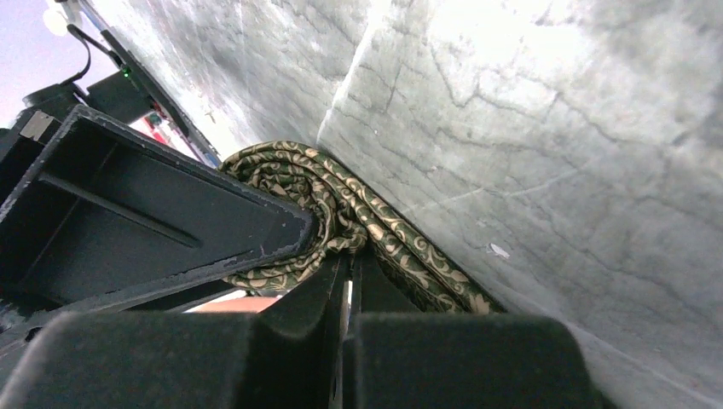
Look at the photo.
| straight-line distance the spot at pixel [230, 159] to the spot at pixel [430, 77] (cm) | 9.4 |
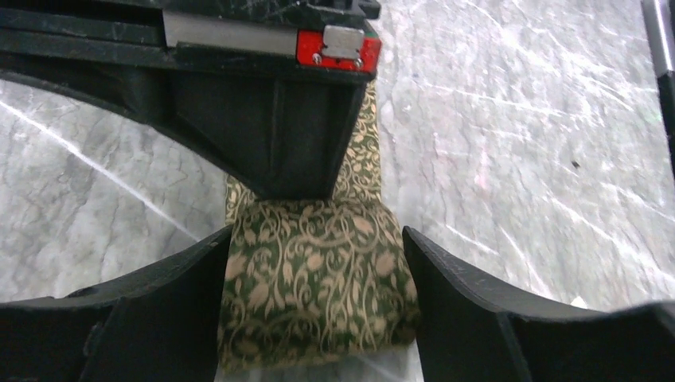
| straight-line distance the spot at pixel [257, 119] to the spot at pixel [181, 96] (cm) | 2.3 |
